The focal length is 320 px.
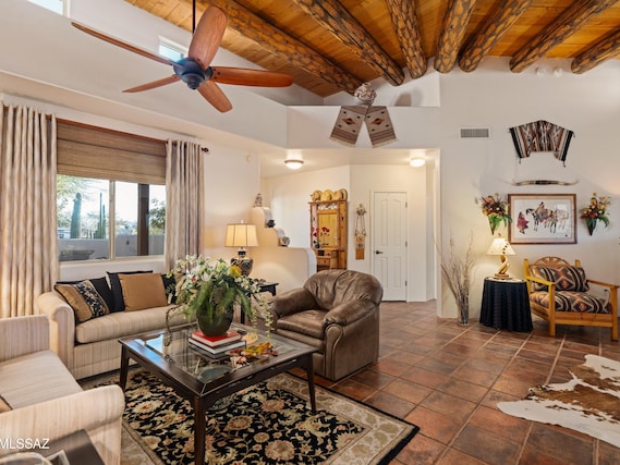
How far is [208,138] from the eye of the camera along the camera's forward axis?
4616 mm

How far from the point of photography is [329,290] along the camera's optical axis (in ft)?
11.8

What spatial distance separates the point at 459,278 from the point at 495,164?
1855mm

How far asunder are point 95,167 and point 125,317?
1.81 m

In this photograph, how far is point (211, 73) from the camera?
242 centimetres

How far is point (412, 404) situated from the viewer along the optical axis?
2.53m

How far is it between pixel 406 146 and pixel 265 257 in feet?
9.54

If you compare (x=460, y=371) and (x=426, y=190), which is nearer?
(x=460, y=371)

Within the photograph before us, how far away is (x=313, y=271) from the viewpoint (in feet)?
16.6

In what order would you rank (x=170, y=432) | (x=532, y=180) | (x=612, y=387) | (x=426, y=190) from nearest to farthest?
(x=170, y=432) → (x=612, y=387) → (x=532, y=180) → (x=426, y=190)

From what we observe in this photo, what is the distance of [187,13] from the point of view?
156 inches

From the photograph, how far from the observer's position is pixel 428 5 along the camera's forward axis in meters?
3.81

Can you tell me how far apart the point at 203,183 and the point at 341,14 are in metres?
2.75

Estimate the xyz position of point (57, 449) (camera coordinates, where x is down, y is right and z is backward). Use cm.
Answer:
(79, -92, -115)

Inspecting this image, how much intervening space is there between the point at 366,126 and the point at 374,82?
134cm

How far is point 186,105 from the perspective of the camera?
3.88m

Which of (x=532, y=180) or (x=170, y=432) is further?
(x=532, y=180)

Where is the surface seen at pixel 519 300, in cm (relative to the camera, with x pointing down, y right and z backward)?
(90, 278, -434)

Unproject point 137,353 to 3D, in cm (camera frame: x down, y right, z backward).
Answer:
(85, -121, -223)

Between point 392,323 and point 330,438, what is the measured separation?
2.92 metres

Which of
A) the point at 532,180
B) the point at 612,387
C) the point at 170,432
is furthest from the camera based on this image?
the point at 532,180

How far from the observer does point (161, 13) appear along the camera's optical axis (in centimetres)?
402

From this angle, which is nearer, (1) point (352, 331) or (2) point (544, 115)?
(1) point (352, 331)
